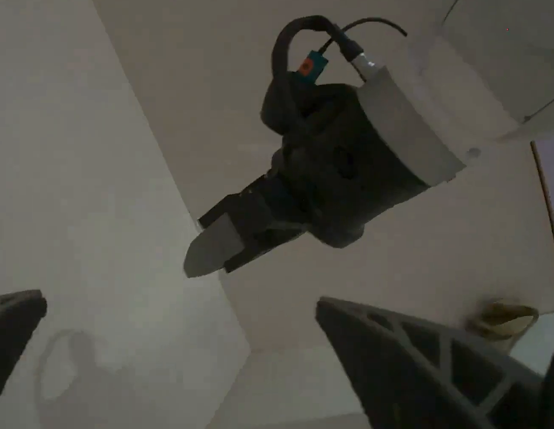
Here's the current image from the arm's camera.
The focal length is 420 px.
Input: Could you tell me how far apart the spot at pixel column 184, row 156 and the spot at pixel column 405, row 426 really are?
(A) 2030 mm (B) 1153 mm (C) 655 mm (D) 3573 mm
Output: (C)
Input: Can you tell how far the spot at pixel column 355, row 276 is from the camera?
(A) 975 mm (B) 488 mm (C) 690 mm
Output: (C)
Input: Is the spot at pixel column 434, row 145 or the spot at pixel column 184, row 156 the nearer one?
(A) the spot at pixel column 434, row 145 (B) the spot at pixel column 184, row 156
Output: (A)
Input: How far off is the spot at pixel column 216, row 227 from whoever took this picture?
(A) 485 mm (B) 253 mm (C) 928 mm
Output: (B)
